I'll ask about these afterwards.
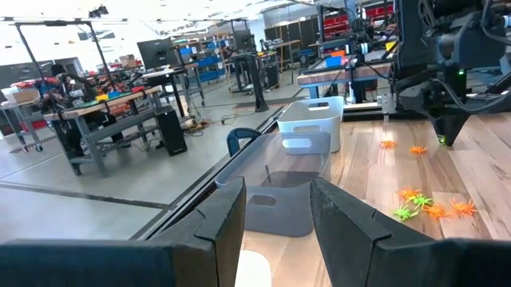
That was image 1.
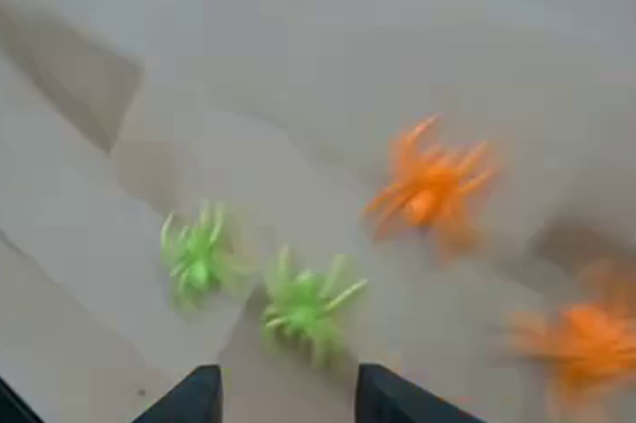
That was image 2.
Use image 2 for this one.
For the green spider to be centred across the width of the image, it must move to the right.
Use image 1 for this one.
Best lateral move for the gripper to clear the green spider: left.
